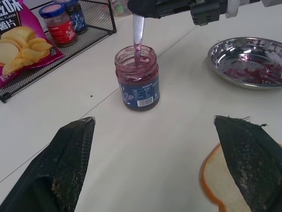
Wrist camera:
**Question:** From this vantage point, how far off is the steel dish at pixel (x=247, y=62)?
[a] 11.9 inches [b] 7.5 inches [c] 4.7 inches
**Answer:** a

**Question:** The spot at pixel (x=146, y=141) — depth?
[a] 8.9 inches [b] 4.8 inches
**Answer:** a

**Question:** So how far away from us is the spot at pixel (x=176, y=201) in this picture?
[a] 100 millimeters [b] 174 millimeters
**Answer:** b

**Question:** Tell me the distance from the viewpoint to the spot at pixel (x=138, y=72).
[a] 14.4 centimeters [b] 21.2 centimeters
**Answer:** b

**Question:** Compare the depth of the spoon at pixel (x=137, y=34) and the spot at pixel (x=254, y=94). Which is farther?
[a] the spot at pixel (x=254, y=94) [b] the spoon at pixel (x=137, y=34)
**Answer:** a

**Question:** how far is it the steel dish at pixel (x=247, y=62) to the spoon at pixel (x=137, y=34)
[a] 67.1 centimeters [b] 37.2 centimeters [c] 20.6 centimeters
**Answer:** c

